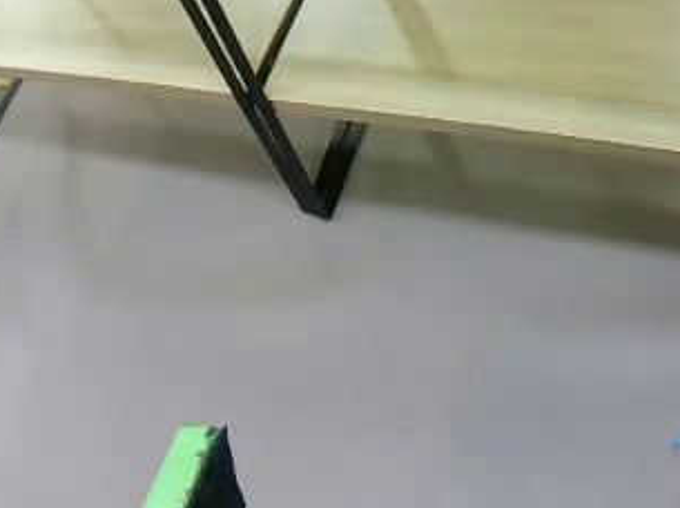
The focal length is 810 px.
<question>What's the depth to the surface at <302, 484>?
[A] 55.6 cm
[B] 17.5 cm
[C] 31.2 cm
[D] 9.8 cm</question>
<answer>A</answer>
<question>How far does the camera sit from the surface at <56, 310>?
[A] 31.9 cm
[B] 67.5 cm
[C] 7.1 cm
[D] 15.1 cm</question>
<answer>B</answer>
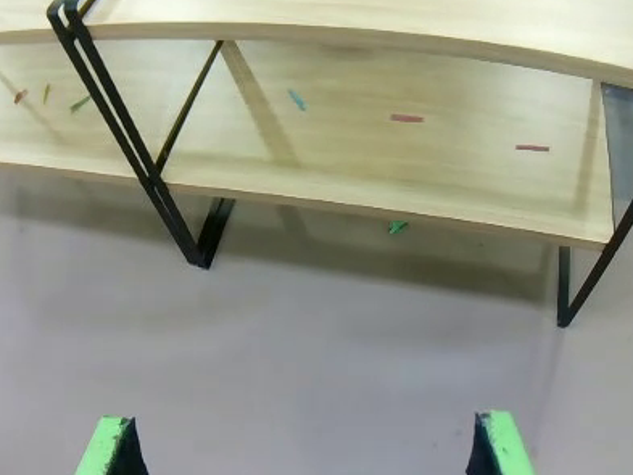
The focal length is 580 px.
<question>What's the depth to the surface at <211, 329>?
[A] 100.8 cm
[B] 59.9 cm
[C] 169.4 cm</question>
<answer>B</answer>
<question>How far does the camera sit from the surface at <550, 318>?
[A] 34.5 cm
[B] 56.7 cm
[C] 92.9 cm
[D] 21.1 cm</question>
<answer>B</answer>
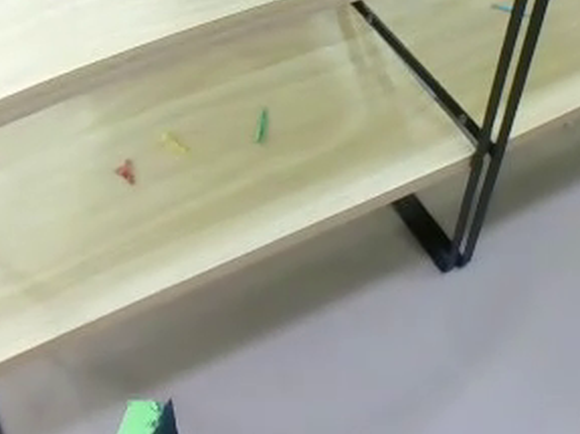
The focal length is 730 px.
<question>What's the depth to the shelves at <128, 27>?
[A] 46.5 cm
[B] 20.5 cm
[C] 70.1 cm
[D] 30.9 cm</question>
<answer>D</answer>
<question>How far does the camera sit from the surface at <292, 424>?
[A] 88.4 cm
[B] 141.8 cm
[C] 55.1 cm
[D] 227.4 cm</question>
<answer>C</answer>
